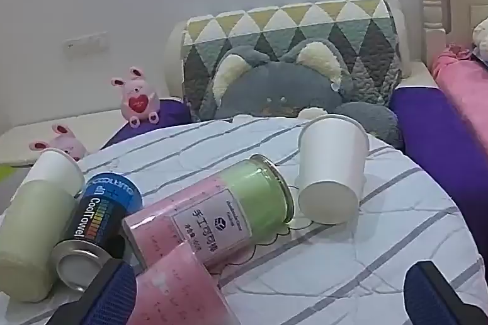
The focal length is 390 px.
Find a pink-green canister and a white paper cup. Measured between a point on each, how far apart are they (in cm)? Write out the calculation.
Pink-green canister: pixel (237, 207), depth ≈ 29.4 cm
White paper cup: pixel (332, 142), depth ≈ 34.2 cm
Difference across the image ≈ 9.5 cm
Depth difference = 34.2 - 29.4 = 4.8 cm
Straight-line distance = √(difference across the image² + depth difference²) = √(9.5² + 4.8²) = 10.6 cm
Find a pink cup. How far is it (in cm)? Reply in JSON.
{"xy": [181, 309], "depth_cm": 21.8}
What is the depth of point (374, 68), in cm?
103.2
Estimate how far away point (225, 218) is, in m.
0.289
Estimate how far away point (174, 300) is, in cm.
21.8
